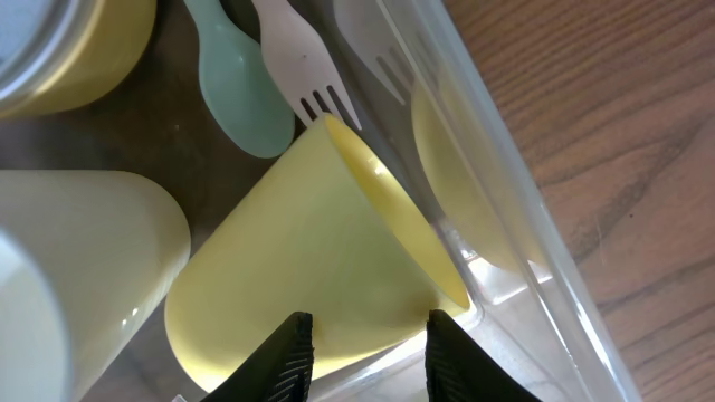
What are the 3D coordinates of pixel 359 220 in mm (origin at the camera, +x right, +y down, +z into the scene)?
(0, 5, 94)

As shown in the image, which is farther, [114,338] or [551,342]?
[551,342]

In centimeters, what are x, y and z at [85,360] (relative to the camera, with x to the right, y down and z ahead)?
(-6.4, 3.7, 8.4)

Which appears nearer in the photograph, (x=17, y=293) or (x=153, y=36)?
(x=17, y=293)

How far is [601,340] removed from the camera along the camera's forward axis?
0.171 m

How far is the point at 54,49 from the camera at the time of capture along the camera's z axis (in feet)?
0.333

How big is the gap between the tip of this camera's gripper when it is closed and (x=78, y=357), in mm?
64

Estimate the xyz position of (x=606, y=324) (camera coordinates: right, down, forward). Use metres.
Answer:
(0.116, 0.058, 0.170)

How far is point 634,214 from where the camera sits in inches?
6.41

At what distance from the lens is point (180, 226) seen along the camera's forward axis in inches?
6.09

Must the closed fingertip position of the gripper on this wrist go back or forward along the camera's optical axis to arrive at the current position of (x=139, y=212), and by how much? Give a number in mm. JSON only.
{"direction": "forward", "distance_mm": 30}

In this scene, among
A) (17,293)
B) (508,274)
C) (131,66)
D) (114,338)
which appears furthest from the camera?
(508,274)

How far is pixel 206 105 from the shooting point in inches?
6.16

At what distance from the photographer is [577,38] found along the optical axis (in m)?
0.153

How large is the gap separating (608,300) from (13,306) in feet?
0.697

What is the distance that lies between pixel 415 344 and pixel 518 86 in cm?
12.6

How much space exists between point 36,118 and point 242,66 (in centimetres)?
9.8

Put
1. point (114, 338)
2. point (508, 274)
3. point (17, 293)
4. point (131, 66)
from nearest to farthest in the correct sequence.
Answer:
point (17, 293) < point (114, 338) < point (131, 66) < point (508, 274)

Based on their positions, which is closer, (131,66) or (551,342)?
(131,66)

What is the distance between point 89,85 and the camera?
0.421ft

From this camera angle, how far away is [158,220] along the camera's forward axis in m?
0.136

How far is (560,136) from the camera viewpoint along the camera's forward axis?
15.8 centimetres

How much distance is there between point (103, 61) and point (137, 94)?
0.034 metres

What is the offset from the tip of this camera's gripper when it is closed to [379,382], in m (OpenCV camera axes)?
(0.010, 0.054, 0.079)

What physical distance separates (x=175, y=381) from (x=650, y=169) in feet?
0.795

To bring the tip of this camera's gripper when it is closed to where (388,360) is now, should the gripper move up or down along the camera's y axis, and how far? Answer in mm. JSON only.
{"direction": "down", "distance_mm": 42}

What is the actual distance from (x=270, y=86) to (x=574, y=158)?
0.135 metres
